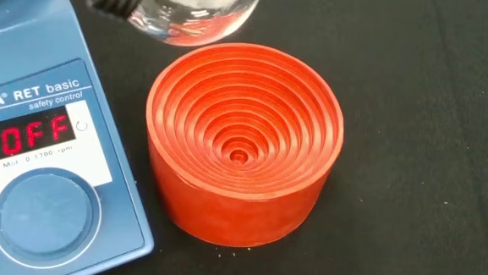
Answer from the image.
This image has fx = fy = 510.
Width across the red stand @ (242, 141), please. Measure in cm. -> 9.0
